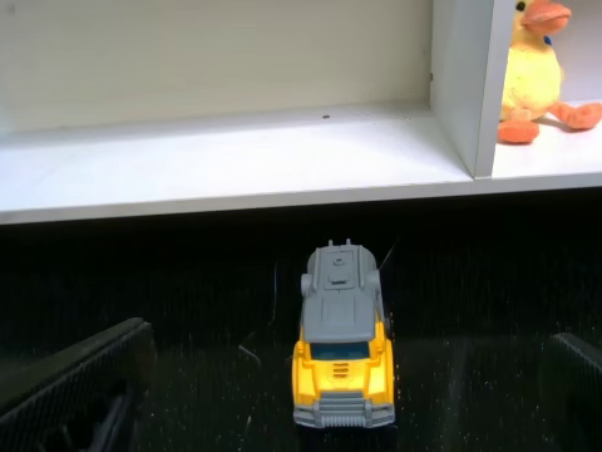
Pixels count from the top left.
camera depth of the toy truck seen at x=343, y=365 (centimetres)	22
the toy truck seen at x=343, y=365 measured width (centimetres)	5
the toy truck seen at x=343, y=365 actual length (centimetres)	11
